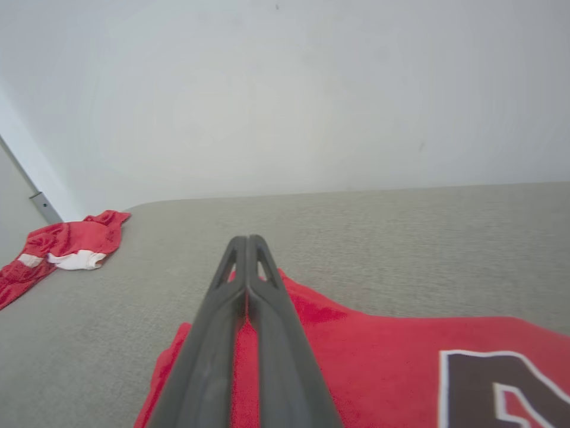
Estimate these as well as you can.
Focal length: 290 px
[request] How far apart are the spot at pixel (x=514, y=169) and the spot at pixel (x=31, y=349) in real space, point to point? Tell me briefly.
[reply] Looks like 65.7 centimetres.
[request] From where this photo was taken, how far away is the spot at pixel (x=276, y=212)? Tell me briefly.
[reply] Somewhere near 37.1 centimetres.
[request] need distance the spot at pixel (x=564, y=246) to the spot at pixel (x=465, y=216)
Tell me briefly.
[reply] Somewhere around 7.1 centimetres.
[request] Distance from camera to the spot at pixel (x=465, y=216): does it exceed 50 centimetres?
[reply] no
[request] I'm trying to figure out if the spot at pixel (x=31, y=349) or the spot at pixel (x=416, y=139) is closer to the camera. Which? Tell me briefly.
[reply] The spot at pixel (x=31, y=349).
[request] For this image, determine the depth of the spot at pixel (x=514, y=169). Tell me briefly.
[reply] It's 44.7 centimetres away.
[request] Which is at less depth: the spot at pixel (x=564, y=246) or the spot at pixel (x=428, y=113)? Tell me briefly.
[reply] The spot at pixel (x=564, y=246), I think.
